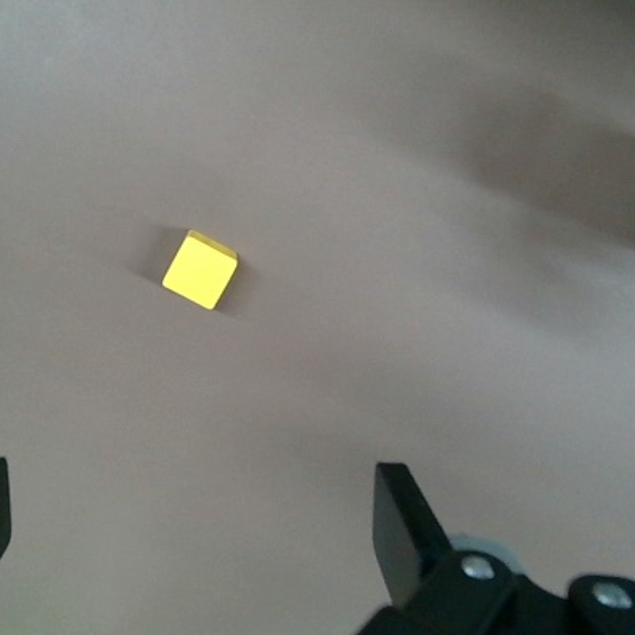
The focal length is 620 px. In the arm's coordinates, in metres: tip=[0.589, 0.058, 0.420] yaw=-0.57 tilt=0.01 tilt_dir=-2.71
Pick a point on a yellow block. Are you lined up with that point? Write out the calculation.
Yellow block: pixel (204, 264)
Spot straight below the gripper: (223, 268)
Offset right in the picture ≈ -0.017 m
Offset up in the picture ≈ 0.004 m
Picture right, in the arm's axes = (cos(yaw), sin(yaw)) = (cos(-0.57), sin(-0.57)) = (0.842, -0.540)
Picture up, in the arm's axes = (-sin(yaw), cos(yaw)) = (0.540, 0.842)
Move = offset right × picture right + offset up × picture up = -0.017 × (0.842, -0.540) + 0.004 × (0.540, 0.842) = (-0.012, 0.013) m
New position = tip + move = (0.589, 0.058) + (-0.012, 0.013) = (0.577, 0.071) m
Distance to move = √((-0.012)² + 0.013²) = 0.018 m
Lined up (within 0.02 m)? 0.018 < 0.02, so yes
